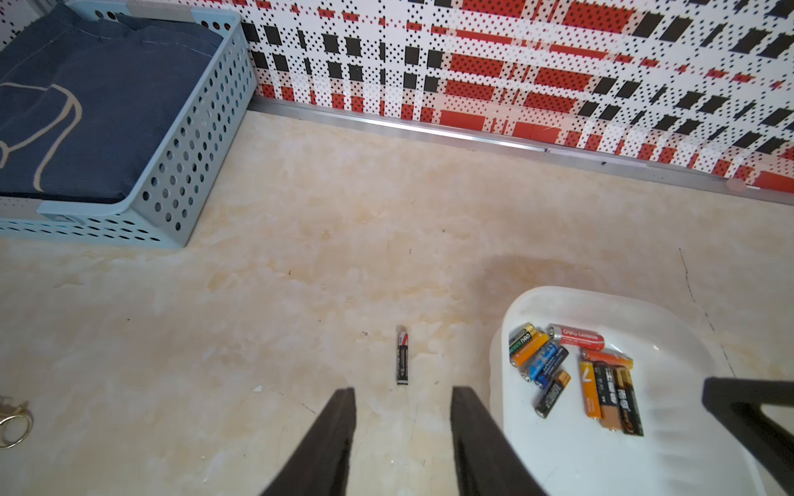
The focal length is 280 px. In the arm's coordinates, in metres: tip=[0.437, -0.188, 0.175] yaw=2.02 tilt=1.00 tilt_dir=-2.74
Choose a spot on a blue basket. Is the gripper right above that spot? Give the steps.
Blue basket: at (153, 219)
Going straight down, the gripper lands at: (386, 413)
Offset right in the image ~ -0.217 m
Offset up in the image ~ 0.141 m
Image right, in the arm's axes = (cos(yaw), sin(yaw)) = (cos(2.02), sin(2.02)) = (-0.434, 0.901)
Image up, in the arm's axes = (-sin(yaw), cos(yaw)) = (-0.901, -0.434)
Move = offset right * image right + offset up * image up = -0.217 * (-0.434, 0.901) + 0.141 * (-0.901, -0.434) = (-0.033, -0.257) m
Goal = tip + move = (0.437, -0.188) + (-0.033, -0.257) = (0.404, -0.445) m
Distance to move = sqrt((-0.033)**2 + (-0.257)**2) = 0.259 m
Lined up (within 0.02 m)? 0.259 >= 0.02, so no
